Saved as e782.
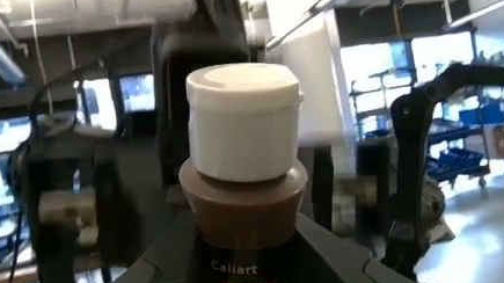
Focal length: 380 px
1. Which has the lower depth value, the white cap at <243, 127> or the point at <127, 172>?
That would be the white cap at <243, 127>.
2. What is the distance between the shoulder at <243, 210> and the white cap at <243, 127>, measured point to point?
They're about 19mm apart.
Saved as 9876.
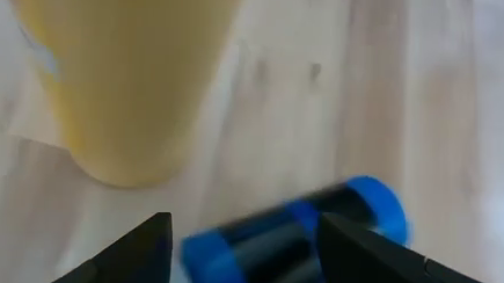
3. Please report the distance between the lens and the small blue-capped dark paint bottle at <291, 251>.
It's about 117mm away.
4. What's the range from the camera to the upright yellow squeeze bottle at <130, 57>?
77mm.
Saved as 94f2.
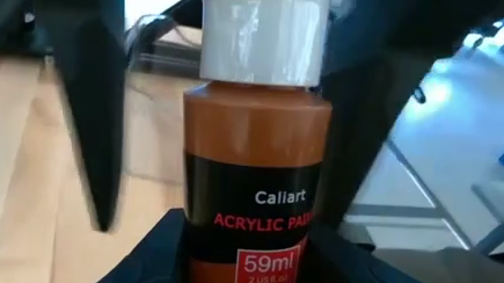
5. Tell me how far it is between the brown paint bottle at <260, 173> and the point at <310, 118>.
About 15mm.
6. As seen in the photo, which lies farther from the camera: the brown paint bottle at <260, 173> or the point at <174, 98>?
The point at <174, 98> is deeper.
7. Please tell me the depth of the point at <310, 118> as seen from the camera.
It's about 76mm away.
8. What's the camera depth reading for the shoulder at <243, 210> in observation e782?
Looks like 83mm.
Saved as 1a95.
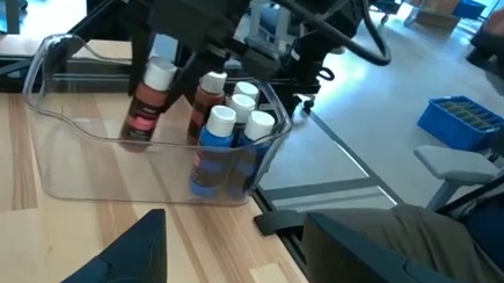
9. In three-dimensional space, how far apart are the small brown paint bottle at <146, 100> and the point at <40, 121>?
~95mm
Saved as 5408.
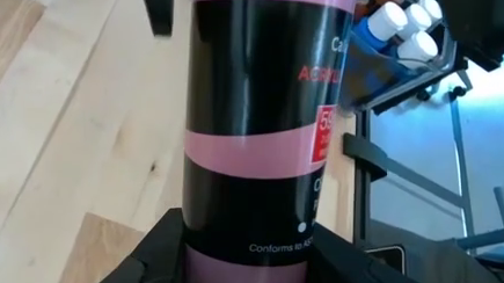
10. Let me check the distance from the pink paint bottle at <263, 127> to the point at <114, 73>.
Somewhere around 257mm.
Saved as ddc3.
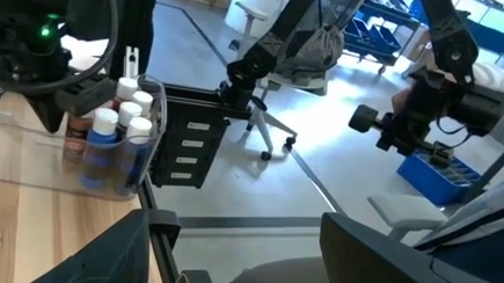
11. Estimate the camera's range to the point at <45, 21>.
Its depth is about 346mm.
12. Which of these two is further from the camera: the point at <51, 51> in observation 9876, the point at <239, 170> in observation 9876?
The point at <239, 170> in observation 9876 lies farther out.
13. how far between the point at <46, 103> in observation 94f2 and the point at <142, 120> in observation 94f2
Best guess: 108mm.
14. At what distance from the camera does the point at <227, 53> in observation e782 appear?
I'd say 198mm.
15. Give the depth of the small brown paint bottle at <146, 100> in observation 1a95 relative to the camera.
Looks like 350mm.
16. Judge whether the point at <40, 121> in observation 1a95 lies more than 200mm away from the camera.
Yes.
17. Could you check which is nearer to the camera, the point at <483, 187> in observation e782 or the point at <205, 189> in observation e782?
Looks like the point at <205, 189> in observation e782.
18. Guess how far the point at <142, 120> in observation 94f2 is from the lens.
It's 445mm away.
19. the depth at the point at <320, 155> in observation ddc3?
Somewhere near 2747mm.
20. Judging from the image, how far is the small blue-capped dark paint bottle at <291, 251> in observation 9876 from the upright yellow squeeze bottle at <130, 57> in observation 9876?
Somewhere around 75mm.
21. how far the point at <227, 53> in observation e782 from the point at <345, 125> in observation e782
It's about 4565mm.
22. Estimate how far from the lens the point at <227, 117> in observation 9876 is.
Roughly 165mm from the viewpoint.
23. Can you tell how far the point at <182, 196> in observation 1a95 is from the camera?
It's roughly 395mm from the lens.
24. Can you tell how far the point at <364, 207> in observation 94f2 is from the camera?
The camera is 1842mm from the point at <364, 207> in observation 94f2.
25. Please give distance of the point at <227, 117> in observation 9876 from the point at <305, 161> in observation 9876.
That's roughly 39mm.
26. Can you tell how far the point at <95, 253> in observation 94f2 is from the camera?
Close to 289mm.
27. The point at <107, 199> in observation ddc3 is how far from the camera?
About 447mm.
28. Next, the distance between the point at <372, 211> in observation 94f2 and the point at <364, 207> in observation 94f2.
They're about 43mm apart.
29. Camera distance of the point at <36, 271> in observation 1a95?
The depth is 286mm.
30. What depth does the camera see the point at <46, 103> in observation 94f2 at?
The point at <46, 103> in observation 94f2 sits about 409mm away.
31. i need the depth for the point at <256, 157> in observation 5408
Roughly 72mm from the viewpoint.
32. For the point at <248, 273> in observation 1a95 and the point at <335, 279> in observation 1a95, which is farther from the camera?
It's the point at <248, 273> in observation 1a95.
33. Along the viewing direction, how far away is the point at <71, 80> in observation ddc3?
Depth: 352mm.
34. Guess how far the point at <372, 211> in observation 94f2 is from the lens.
It's about 1837mm away.
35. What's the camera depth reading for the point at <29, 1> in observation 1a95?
Around 2653mm.
